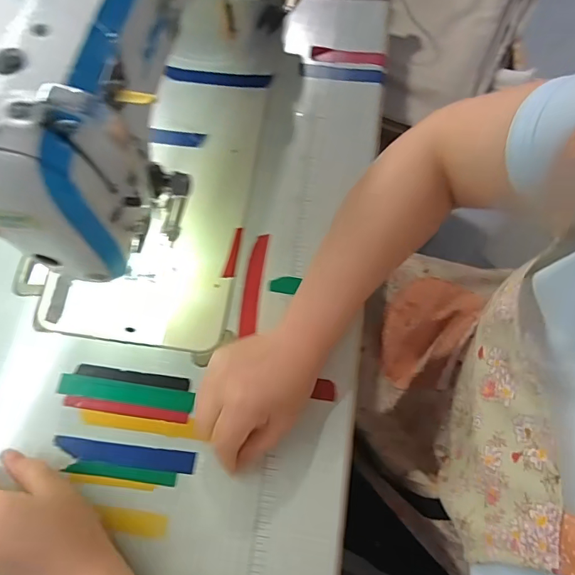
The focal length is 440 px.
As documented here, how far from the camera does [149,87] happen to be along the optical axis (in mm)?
287

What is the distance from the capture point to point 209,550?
0.35m

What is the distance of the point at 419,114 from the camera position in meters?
0.64

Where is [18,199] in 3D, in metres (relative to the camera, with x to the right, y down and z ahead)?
(-0.141, -0.046, 0.234)

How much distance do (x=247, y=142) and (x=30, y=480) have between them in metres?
0.36

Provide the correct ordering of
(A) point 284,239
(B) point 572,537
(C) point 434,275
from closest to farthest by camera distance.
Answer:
(B) point 572,537 < (A) point 284,239 < (C) point 434,275

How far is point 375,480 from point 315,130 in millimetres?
385

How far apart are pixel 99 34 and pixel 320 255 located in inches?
8.31

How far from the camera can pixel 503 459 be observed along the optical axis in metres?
0.28

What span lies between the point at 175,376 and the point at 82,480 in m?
0.11

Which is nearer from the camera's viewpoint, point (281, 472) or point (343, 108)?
point (281, 472)

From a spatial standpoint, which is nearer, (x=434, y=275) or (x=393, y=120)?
(x=434, y=275)

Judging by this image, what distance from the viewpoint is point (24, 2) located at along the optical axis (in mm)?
237

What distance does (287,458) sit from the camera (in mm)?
372

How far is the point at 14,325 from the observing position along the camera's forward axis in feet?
1.37

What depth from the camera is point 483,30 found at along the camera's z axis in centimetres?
71.0

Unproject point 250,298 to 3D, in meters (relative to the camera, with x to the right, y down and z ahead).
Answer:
(-0.035, 0.010, 0.416)

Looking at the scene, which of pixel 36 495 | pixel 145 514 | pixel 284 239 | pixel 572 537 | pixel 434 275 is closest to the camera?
pixel 572 537

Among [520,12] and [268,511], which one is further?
[520,12]

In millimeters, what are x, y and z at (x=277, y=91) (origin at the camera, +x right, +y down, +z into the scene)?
(-11, -215, 486)

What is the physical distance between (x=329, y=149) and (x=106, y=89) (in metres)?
0.26

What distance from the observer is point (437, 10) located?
71.2 centimetres

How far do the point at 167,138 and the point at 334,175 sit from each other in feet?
0.60
